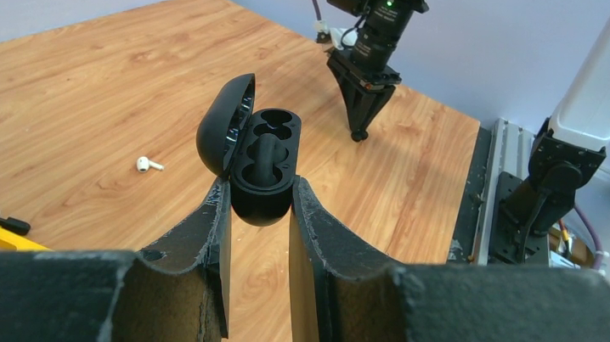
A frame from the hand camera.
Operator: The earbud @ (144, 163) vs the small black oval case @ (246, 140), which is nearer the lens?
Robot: the small black oval case
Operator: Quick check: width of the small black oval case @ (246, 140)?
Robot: 4.1 cm
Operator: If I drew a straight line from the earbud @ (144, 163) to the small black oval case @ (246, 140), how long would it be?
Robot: 32.9 cm
